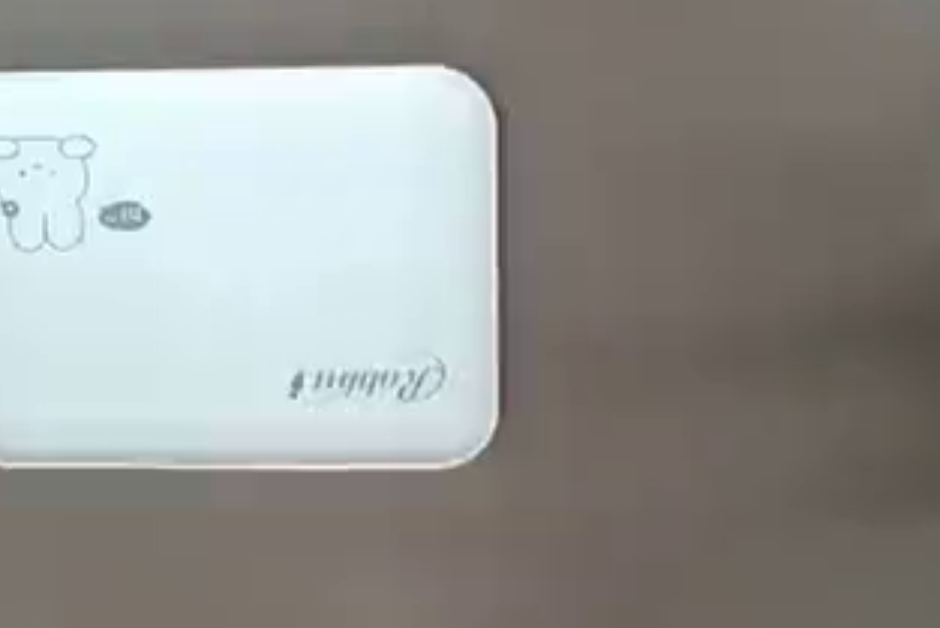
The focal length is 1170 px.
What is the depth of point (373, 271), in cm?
63.9
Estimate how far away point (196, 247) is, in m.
0.640
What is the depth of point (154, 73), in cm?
62.2
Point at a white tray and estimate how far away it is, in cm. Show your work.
Pixel: (208, 268)
Edge pixels: (210, 70), (210, 464)
Apparent size = 464 − 70 = 394 px
Actual size ≈ 22.0 cm
Depth = focal length × actual size / apparent size = 1170 × 22.0 / 394 = 65.3 cm
